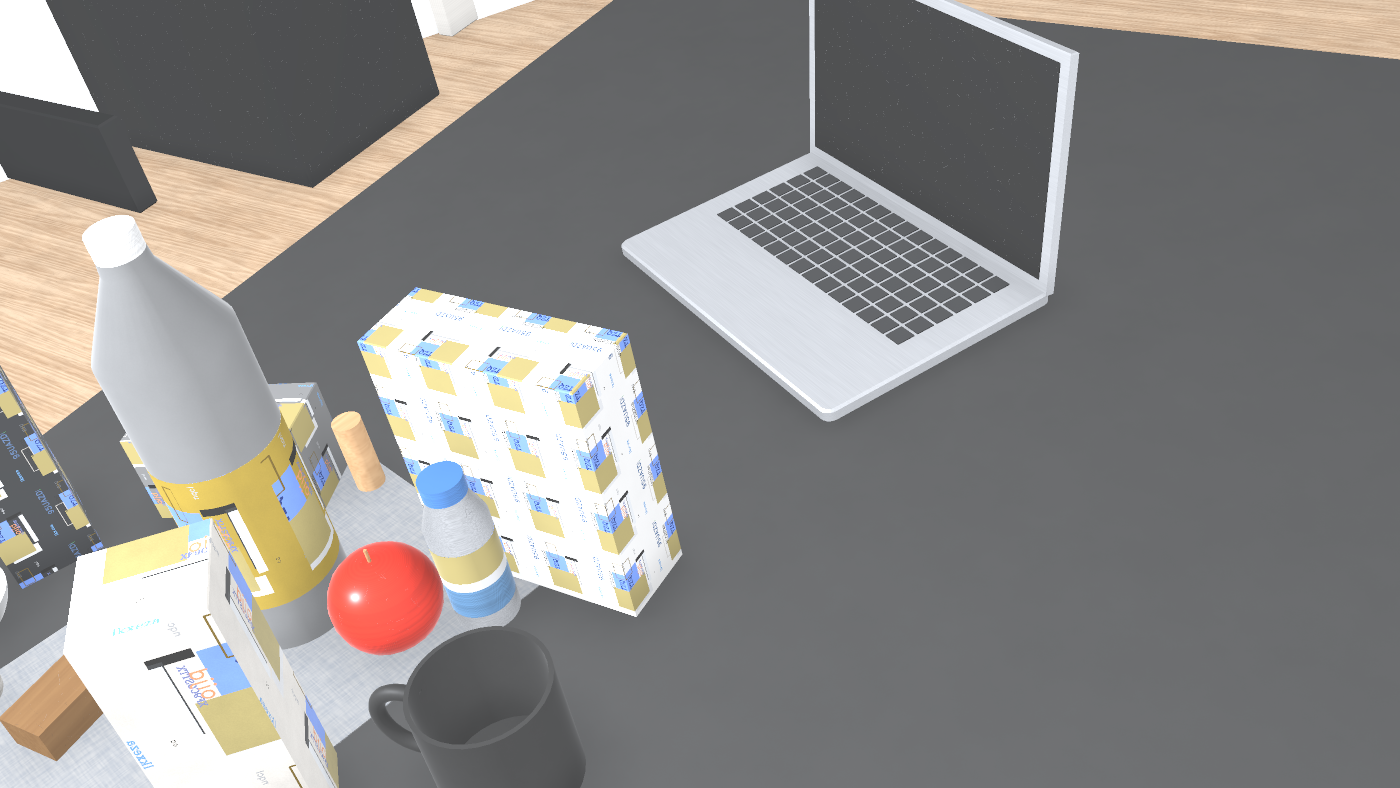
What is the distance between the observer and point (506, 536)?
950mm

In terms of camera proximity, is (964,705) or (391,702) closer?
(964,705)

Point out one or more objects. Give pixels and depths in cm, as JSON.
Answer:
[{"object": "bottle", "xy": [466, 548], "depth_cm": 89.6}, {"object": "laptop", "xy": [887, 204], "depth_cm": 124.4}]

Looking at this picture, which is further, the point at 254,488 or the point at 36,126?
the point at 36,126

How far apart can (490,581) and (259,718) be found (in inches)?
7.88

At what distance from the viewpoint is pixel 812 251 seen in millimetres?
1206

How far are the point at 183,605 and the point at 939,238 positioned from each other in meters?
0.706

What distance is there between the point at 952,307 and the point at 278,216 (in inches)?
78.55

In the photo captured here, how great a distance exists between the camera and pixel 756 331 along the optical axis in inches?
44.59

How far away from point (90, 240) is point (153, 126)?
2.452 m

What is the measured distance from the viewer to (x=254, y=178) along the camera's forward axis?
2.943 meters

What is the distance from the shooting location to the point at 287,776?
78.3 cm

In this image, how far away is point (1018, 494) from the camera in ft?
3.155

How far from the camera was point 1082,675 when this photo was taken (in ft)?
2.749

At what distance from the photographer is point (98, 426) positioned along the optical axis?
1203 mm

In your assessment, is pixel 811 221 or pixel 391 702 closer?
pixel 391 702

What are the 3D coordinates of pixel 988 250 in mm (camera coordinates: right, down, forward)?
(234, -116, 1152)

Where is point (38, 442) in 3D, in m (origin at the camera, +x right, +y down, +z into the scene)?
(-0.470, 0.034, 1.011)
